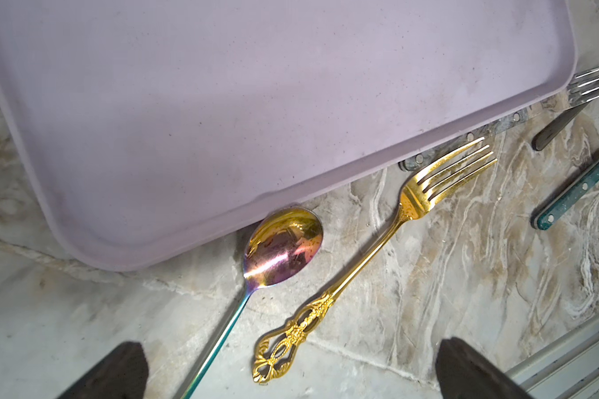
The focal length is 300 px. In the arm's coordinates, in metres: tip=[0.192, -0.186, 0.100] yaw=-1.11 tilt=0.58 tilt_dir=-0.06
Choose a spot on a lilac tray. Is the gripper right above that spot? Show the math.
Lilac tray: at (222, 57)
Going straight down, the gripper lands at: (250, 280)
Error right in the image ~ -0.016 m
Error up in the image ~ 0.120 m
Image right, in the arm's axes = (cos(yaw), sin(yaw)) = (cos(-1.11), sin(-1.11)) = (0.445, -0.896)
Image up, in the arm's axes = (-sin(yaw), cos(yaw)) = (0.896, 0.445)
Move = error right * image right + error up * image up = -0.016 * (0.445, -0.896) + 0.120 * (0.896, 0.445) = (0.100, 0.068) m
Goal = tip + move = (0.192, -0.186) + (0.100, 0.068) = (0.292, -0.118) m
Length of the move = sqrt(0.100**2 + 0.068**2) = 0.121 m
Lined up (within 0.02 m)? 0.121 >= 0.02, so no
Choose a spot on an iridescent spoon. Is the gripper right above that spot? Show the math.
Iridescent spoon: at (285, 242)
Going straight down, the gripper lands at: (250, 280)
Error right in the image ~ 0.018 m
Error up in the image ~ 0.021 m
Image right, in the arm's axes = (cos(yaw), sin(yaw)) = (cos(-1.11), sin(-1.11)) = (0.445, -0.896)
Image up, in the arm's axes = (-sin(yaw), cos(yaw)) = (0.896, 0.445)
Move = error right * image right + error up * image up = 0.018 * (0.445, -0.896) + 0.021 * (0.896, 0.445) = (0.027, -0.007) m
Goal = tip + move = (0.192, -0.186) + (0.027, -0.007) = (0.219, -0.193) m
Length of the move = sqrt(0.027**2 + (-0.007)**2) = 0.028 m
Lined up (within 0.02 m)? 0.028 >= 0.02, so no
